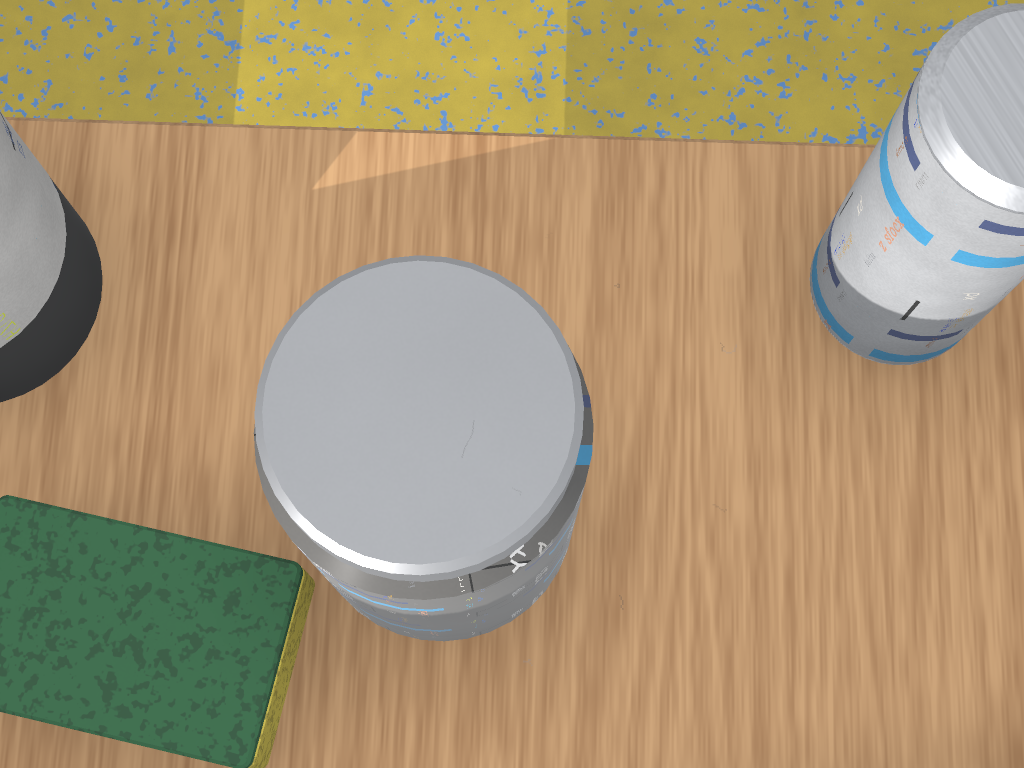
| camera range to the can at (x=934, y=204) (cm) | 35.0 |
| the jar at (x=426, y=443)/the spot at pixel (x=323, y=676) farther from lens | spot at pixel (x=323, y=676) |
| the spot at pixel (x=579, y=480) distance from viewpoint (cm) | 33.6 |
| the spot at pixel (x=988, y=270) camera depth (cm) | 36.9 |
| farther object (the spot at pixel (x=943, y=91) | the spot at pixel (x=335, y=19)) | spot at pixel (x=335, y=19) |
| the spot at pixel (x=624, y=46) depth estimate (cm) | 121.2 |
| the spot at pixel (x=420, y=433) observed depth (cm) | 31.9 |
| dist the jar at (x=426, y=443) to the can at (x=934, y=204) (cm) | 13.5 |
